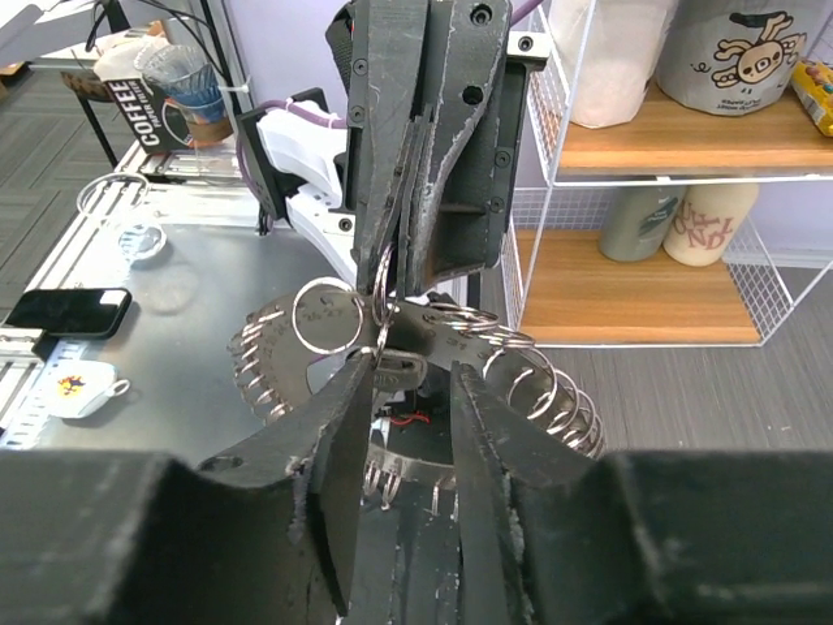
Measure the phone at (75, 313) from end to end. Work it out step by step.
Real size ≈ 14.5 cm
Opposite edges: (11, 313), (125, 313)
Size in pixels = 125 - 11 = 114 px
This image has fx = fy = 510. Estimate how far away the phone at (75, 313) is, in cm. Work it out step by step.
Distance from the camera = focal length × real size / size in pixels = 510 × 14.5 / 114 = 64.9 cm
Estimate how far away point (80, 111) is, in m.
2.30
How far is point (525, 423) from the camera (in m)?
0.10
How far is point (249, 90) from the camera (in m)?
0.61
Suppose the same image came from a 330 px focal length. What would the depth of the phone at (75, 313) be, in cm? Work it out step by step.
Distance from the camera = focal length × real size / size in pixels = 330 × 14.5 / 114 = 42.0 cm
